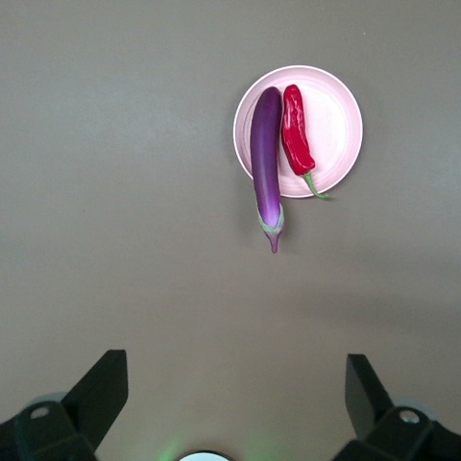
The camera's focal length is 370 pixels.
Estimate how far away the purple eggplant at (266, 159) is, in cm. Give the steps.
Real size ≈ 22.3 cm
Opposite edges: (265, 89), (268, 238)
Size in pixels = √((268 − 265)² + (238 − 89)²) = 149 px
Distance from the camera = focal length × real size / size in pixels = 370 × 22.3 / 149 = 55.4 cm
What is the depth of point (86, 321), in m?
0.65
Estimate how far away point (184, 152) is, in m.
0.60
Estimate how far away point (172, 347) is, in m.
0.65
